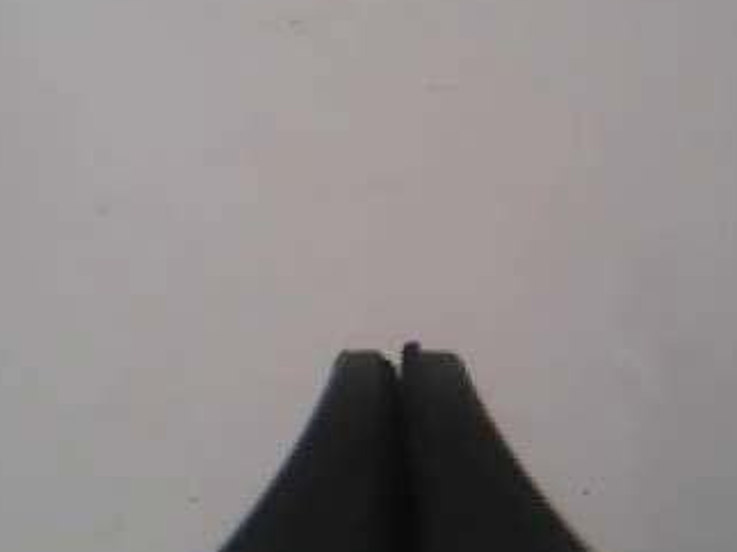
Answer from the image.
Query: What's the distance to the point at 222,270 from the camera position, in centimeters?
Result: 26.7 cm
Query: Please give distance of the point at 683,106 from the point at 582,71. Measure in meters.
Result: 0.027 m
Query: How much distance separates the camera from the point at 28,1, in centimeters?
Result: 33.6 cm
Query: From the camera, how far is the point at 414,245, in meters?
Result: 0.263 m
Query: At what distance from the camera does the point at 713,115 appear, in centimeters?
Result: 27.2 cm
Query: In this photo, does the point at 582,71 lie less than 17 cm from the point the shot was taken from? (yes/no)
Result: no
